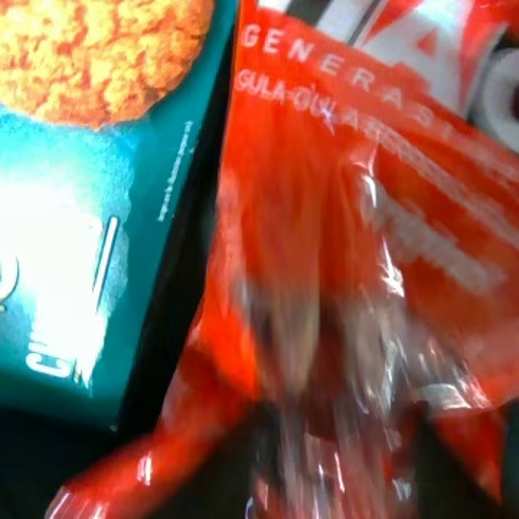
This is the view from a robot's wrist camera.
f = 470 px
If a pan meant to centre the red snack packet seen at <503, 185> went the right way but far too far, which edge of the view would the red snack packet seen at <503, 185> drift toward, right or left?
left
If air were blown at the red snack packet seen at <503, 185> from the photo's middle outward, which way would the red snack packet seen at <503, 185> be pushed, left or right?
right
